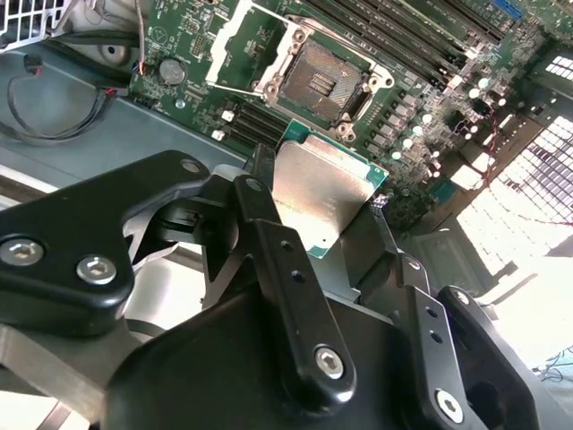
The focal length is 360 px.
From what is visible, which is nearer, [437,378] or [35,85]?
[437,378]

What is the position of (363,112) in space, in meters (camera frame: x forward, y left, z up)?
(0.300, -0.066, 0.085)

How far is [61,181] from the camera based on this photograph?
0.194 metres

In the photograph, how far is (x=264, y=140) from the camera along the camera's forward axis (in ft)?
1.051

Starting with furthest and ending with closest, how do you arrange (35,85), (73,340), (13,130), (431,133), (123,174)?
(431,133) → (35,85) → (13,130) → (123,174) → (73,340)

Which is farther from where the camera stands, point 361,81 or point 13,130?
point 361,81

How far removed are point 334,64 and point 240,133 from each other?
0.099m

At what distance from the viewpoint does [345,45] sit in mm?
275

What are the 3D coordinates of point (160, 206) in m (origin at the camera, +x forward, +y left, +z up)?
(0.092, 0.032, 0.002)

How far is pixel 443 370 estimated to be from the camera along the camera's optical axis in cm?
7.4

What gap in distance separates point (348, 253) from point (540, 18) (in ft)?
0.743

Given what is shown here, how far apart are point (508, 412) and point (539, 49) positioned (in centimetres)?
29.7

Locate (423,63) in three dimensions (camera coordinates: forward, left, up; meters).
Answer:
(0.279, -0.110, 0.119)

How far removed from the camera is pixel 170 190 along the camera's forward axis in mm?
92

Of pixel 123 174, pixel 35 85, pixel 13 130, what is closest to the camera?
pixel 123 174

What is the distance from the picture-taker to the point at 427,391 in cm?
6.7

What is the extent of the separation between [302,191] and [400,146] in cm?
20.4

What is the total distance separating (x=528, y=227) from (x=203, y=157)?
0.842ft

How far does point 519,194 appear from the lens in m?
0.276

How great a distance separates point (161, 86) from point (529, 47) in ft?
0.978

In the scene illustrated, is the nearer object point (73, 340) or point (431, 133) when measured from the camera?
point (73, 340)

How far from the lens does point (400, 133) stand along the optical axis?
316mm

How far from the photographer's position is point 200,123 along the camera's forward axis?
1.039 feet
